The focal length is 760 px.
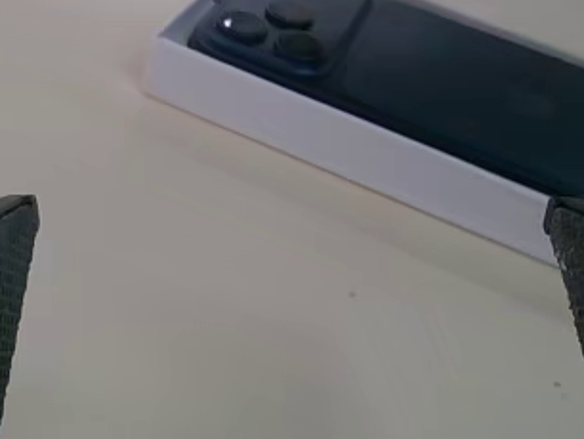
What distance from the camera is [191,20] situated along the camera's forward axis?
21.8 cm

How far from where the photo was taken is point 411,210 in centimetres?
21.3

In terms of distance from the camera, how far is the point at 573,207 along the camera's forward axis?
10.2 cm

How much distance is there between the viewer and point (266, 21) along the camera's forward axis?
22.4 centimetres

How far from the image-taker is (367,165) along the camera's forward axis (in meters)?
0.209

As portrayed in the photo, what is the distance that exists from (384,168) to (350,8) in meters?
0.065

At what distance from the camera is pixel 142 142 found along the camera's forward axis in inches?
8.11

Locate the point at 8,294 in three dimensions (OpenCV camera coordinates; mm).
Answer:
(-35, 9, 91)

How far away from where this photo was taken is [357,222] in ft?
0.672

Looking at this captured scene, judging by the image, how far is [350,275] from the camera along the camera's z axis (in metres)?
0.189

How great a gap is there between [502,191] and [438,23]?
7.8cm

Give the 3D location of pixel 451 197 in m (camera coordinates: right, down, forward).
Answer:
(0.042, -0.006, 0.206)

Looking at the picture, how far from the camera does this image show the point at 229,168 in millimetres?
208

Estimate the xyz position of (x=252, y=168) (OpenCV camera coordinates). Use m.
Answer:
(-0.011, -0.014, 0.210)
